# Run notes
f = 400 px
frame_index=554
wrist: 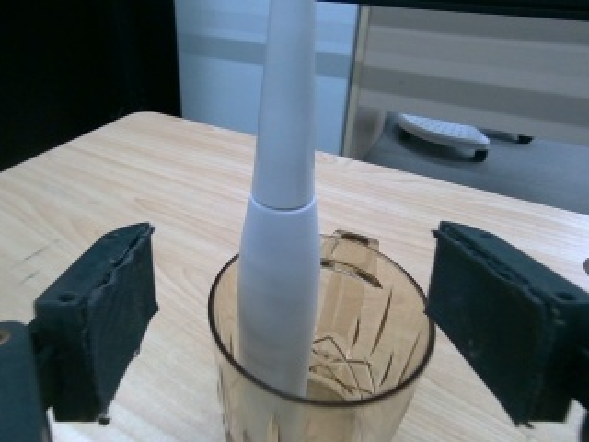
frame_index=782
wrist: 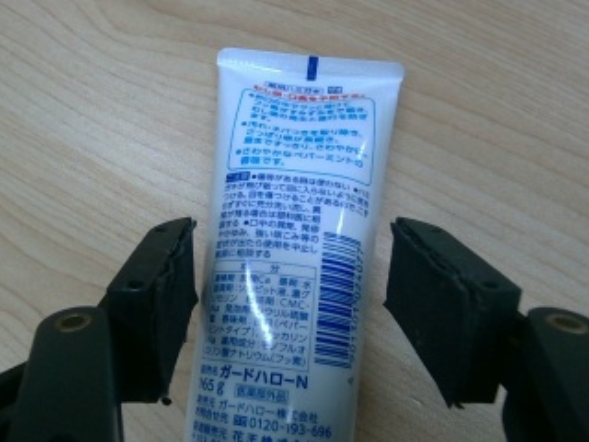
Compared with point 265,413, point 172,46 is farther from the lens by 5.9 cm.
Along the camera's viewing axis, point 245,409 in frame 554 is 12.8 cm out.
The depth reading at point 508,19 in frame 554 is 110.6 cm.
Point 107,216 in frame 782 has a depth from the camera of 13.0 cm.
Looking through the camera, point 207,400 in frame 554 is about 21.1 cm away.
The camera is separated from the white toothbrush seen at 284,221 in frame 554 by 9.9 cm.
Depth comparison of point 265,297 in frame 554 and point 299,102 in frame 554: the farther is point 265,297 in frame 554.
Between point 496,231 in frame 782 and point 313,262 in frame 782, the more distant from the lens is point 496,231 in frame 782.
